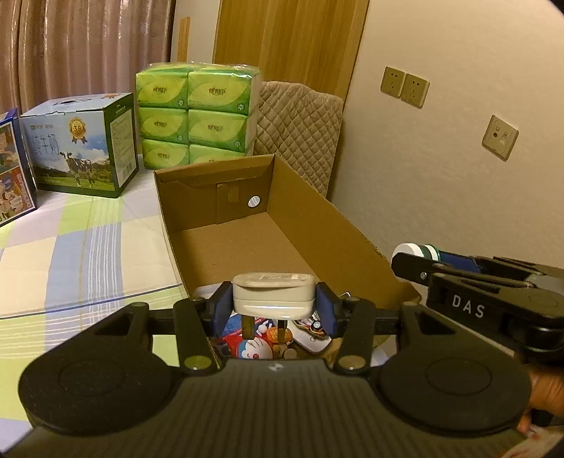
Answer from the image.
Question: Please identify which of the milk carton box seen at (80, 144) and the white plug adapter seen at (273, 294) is nearest the camera.
Answer: the white plug adapter

Question: I want to know how far point (94, 50) is from the camera. Give it in mm. No need to be exact.
Answer: 884 mm

Question: closer one? the cartoon-printed packet seen at (255, 347) / the open cardboard box seen at (247, 197)
Answer: the cartoon-printed packet

